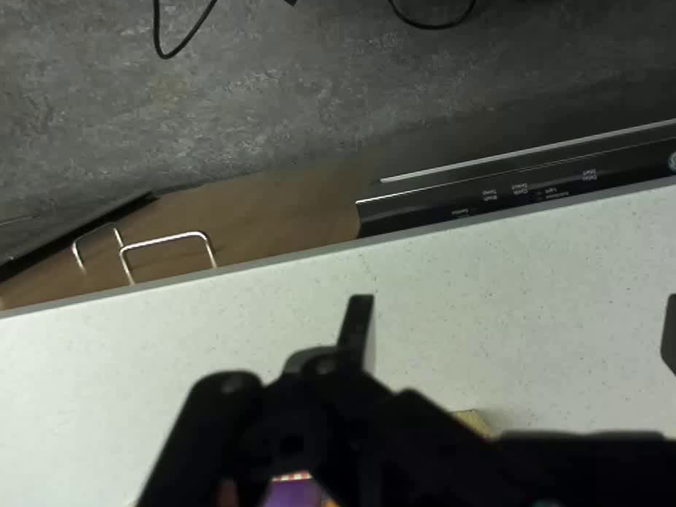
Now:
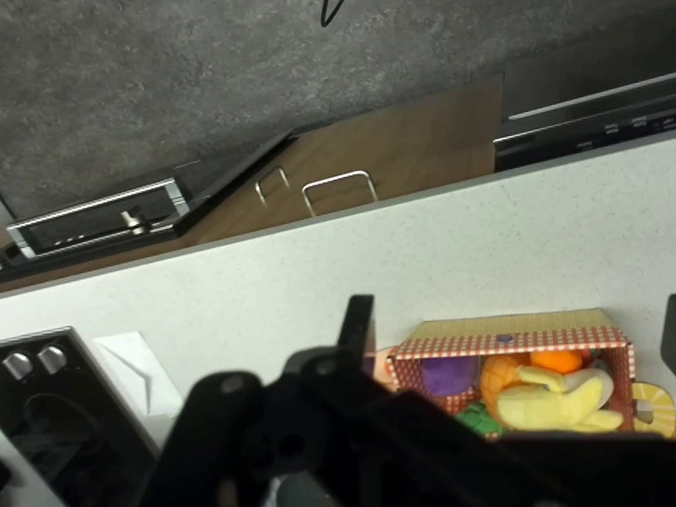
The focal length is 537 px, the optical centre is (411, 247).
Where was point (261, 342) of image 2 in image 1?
[35, 456]
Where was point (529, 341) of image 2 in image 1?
hidden
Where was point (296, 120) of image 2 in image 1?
[162, 179]
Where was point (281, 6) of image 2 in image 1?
[152, 56]
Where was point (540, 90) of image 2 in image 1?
[419, 156]
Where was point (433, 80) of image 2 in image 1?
[318, 148]
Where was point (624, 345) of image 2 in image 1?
hidden
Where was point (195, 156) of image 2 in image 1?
[32, 213]
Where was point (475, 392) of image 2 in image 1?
out of view
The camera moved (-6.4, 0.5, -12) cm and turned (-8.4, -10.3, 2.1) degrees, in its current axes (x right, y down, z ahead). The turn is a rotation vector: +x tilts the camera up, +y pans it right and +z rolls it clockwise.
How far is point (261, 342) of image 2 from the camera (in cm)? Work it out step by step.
Same point in image 1: (35, 456)
Lens distortion: small
With the camera's turn undone = (35, 456) rotated by (8.4, 10.3, -2.1) degrees = (181, 364)
Disparity in x = 181 − 261 = -80 px
Pixels from centre = 181 − 411 = -230 px
Depth = (focal length × move right − pixels from centre × move ahead) ÷ disparity = (537 × (-6.4) − (-230) × (-12)) ÷ (-80) = (-3436.8 − 2760) ÷ (-80) = -6196.8 ÷ (-80) = 77.5 cm
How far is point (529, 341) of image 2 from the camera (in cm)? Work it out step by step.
Same point in image 1: hidden, so can't triangulate
Depth ≈ 61.1 cm
